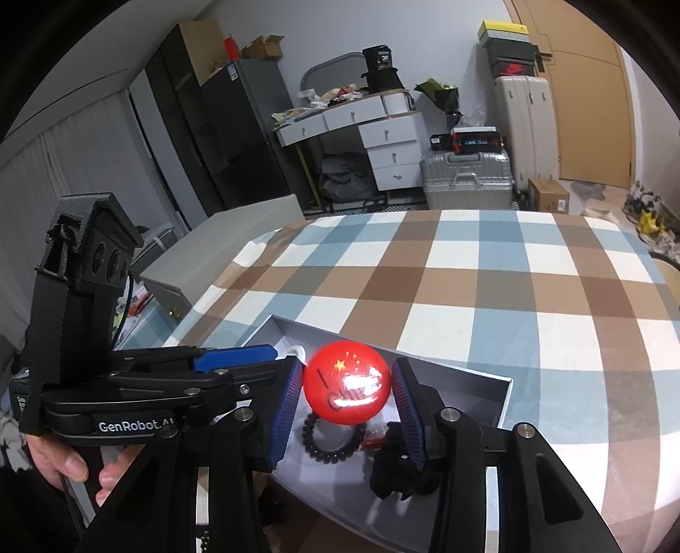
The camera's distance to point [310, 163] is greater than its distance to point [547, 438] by 176 centimeters.
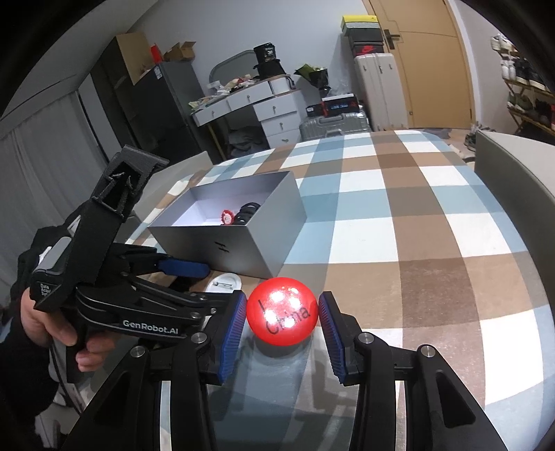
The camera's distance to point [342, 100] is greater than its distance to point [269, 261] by 92 centimeters.
